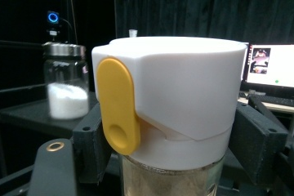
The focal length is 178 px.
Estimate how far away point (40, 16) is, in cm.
117.3
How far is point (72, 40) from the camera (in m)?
1.38
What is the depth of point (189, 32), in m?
2.17
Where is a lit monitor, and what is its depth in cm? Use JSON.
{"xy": [288, 65], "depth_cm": 152.9}
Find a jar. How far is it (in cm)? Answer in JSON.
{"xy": [174, 101], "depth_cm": 5.8}
